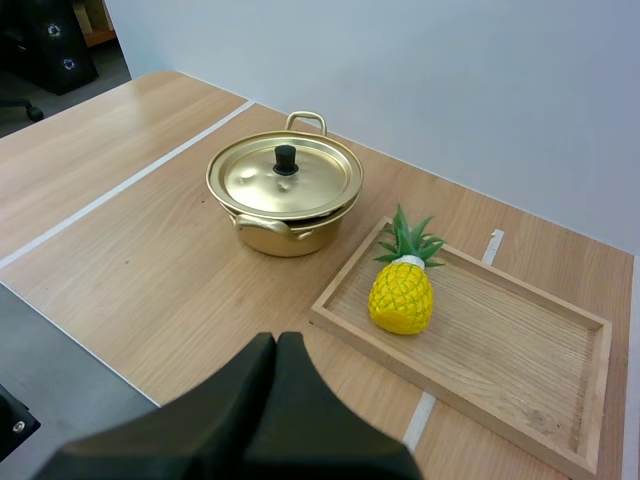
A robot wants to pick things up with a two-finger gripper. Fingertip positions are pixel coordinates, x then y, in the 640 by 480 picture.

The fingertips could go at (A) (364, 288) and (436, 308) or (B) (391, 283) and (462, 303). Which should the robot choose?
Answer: A

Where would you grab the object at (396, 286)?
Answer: [[359, 274], [437, 281]]

